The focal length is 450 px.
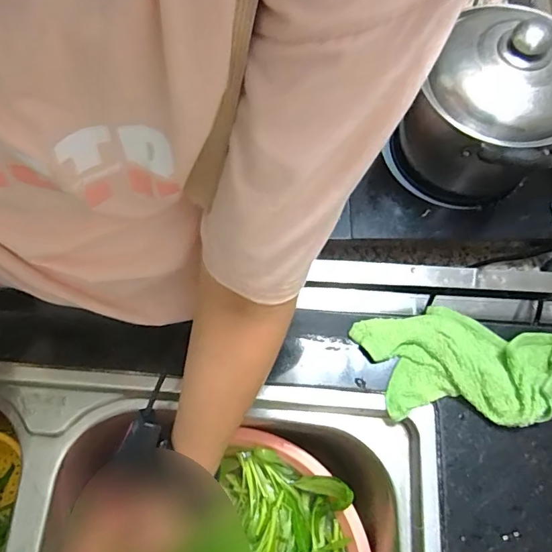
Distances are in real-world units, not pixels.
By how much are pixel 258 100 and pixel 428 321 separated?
1.046 feet

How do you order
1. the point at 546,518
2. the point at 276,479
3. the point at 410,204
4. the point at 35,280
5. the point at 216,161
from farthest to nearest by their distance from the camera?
1. the point at 410,204
2. the point at 276,479
3. the point at 546,518
4. the point at 35,280
5. the point at 216,161

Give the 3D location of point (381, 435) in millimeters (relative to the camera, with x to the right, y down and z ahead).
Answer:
(102, 158, 440)

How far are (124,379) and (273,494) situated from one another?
210 mm

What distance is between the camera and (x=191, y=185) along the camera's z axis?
27.0cm

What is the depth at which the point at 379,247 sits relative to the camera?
2.086ft

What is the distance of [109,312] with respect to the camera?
381mm

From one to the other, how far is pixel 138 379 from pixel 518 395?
1.176 feet

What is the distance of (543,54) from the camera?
0.499 m

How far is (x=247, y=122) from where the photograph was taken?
217 millimetres

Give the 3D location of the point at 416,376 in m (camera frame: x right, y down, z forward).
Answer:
(0.134, 0.099, 0.440)

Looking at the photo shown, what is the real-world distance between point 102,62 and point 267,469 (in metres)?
0.439

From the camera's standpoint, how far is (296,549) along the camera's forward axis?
1.526ft

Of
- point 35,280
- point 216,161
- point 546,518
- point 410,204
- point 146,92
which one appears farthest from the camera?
point 410,204

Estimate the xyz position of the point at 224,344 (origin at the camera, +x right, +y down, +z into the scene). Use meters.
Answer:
(-0.038, 0.050, 0.320)

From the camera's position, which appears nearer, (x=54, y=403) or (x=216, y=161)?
(x=216, y=161)

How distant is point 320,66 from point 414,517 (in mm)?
391

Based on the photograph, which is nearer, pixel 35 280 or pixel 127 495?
pixel 35 280

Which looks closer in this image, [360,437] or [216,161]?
[216,161]

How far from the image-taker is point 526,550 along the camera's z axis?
0.388m

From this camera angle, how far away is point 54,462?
413 mm

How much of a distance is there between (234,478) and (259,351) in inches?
10.59

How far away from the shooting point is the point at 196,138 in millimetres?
221
